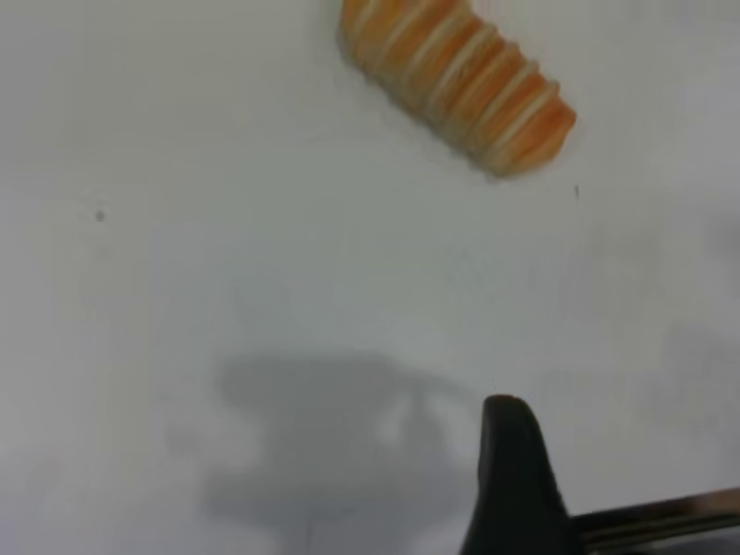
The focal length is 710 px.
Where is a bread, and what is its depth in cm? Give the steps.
Location: (441, 60)
Edge pixels: (415, 116), (494, 27)
Span in the image = √((494 - 415)² + (116 - 27)²) = 119 px
True span ≈ 6.3 cm
Depth = focal length · true span / span in the image = 710 · 6.3 / 119 = 37.6 cm
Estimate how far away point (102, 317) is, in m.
0.389
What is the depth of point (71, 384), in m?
0.385
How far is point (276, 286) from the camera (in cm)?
39.7
